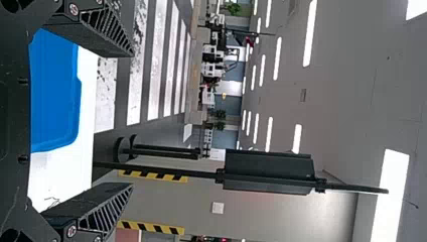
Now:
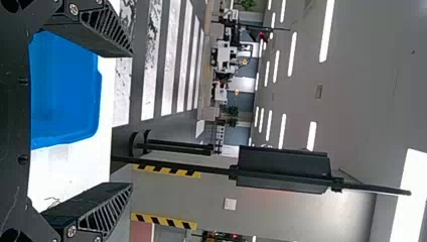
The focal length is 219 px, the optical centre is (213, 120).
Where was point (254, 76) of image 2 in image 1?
[241, 80]
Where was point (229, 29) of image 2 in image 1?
[215, 34]
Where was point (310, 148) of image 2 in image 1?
[295, 150]
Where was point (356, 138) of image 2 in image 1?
[338, 140]
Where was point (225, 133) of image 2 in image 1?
[213, 137]
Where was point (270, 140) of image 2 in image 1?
[257, 143]
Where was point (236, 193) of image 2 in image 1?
[223, 196]
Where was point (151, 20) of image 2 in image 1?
[136, 24]
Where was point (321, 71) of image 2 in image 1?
[305, 75]
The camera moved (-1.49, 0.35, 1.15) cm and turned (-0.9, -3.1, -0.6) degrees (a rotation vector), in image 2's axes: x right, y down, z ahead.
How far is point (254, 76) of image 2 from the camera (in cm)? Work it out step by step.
Same point in image 1: (241, 80)
Lens distortion: small
Without the rotation = (241, 80) rotated by (0.9, 3.1, 0.6) degrees = (254, 76)
Shift in x = 254 - 254 = 0 px, too small to triangulate
Estimated depth ≈ 1265.4 cm
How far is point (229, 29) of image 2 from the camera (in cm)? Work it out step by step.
Same point in image 1: (215, 34)
Lens distortion: small
Without the rotation = (215, 34) rotated by (0.9, 3.1, 0.6) degrees = (228, 30)
Shift in x = 228 - 229 = -1 px, too small to triangulate
Estimated depth ≈ 906.4 cm
